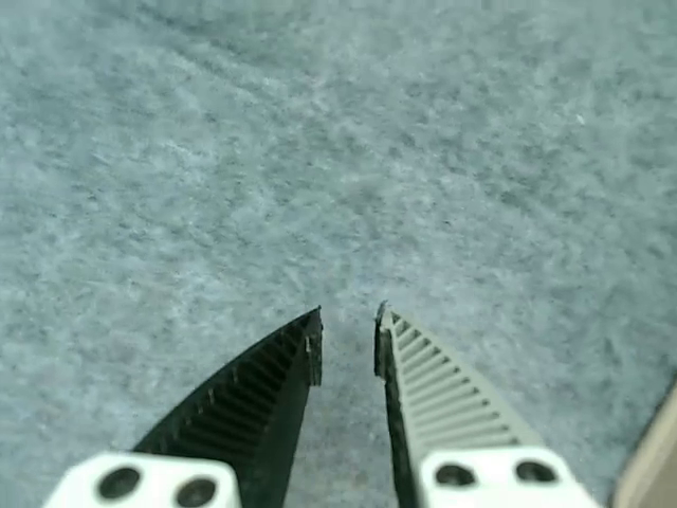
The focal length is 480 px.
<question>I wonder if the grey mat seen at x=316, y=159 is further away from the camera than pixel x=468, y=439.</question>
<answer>Yes.</answer>
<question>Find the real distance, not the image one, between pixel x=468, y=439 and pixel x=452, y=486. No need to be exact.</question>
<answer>1 cm.</answer>
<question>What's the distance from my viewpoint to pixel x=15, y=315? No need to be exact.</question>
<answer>14 cm.</answer>
